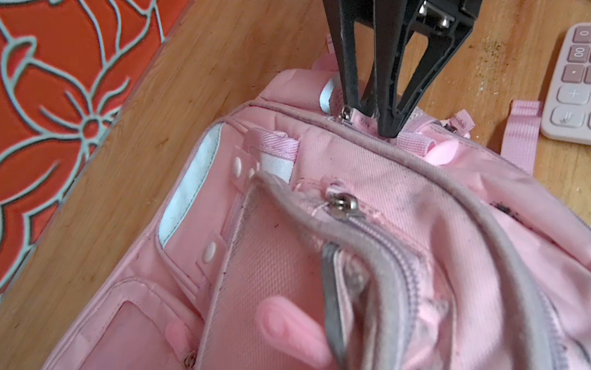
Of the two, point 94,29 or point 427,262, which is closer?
point 427,262

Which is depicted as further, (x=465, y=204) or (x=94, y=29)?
(x=94, y=29)

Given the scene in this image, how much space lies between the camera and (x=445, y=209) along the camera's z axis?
4.71 inches

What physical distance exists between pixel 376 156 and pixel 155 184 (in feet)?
1.089

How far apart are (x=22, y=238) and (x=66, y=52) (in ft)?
0.682

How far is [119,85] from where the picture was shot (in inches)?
21.83

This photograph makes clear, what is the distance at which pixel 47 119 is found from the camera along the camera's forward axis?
49.5 cm

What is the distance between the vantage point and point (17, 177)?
48.1 centimetres

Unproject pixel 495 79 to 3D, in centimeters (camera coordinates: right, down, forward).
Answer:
(19.0, -9.4, 32.0)

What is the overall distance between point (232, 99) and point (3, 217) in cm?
27.5

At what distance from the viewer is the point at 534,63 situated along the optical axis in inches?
12.19

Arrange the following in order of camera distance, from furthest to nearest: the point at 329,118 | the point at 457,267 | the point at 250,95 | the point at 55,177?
the point at 55,177 > the point at 250,95 > the point at 329,118 > the point at 457,267

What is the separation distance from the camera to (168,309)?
0.983ft

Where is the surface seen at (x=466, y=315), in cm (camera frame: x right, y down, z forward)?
(4.6, 3.3, 9.3)

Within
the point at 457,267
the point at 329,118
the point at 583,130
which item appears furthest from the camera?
the point at 583,130

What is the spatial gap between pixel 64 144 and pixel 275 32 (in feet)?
0.940

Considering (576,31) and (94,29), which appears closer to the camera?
(576,31)

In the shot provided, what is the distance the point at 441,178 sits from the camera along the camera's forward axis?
0.424 ft

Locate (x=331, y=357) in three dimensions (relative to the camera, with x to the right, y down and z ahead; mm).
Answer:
(10, 41, 94)

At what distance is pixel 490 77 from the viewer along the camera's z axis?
32.3cm

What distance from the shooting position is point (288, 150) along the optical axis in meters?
0.214

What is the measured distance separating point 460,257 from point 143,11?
22.80 inches

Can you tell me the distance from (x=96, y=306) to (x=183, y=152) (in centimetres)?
17.0
